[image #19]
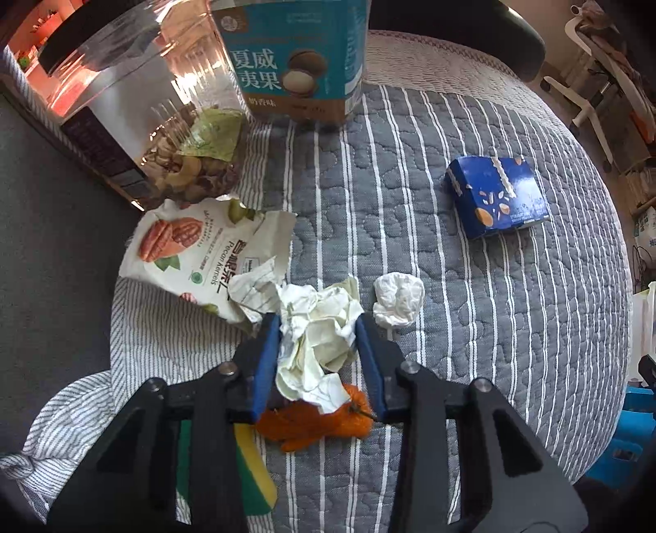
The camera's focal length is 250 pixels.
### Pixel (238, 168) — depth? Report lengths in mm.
171mm

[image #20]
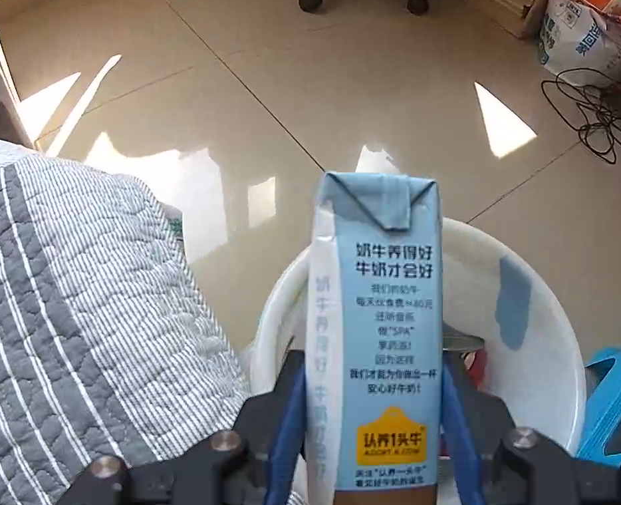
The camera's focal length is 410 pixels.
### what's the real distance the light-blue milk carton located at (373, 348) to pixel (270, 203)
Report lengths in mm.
526mm

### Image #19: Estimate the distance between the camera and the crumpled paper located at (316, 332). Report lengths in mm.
112mm

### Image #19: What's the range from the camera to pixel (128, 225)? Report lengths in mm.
158mm

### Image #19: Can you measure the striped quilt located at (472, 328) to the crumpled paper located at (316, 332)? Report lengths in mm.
115mm

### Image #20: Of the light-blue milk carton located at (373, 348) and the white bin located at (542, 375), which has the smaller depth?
the light-blue milk carton

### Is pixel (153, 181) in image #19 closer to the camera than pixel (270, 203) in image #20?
yes

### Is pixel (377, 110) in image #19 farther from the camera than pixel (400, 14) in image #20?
no

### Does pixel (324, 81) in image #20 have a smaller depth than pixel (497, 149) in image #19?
no

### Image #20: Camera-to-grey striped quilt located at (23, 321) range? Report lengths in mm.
215mm

